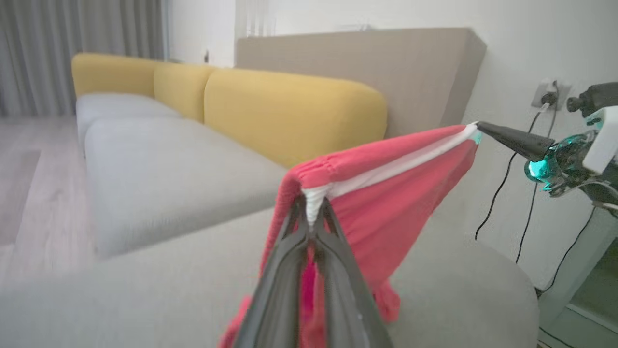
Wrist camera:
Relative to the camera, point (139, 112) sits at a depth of 146cm.
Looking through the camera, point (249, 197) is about 66cm away.
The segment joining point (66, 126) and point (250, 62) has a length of 198cm.
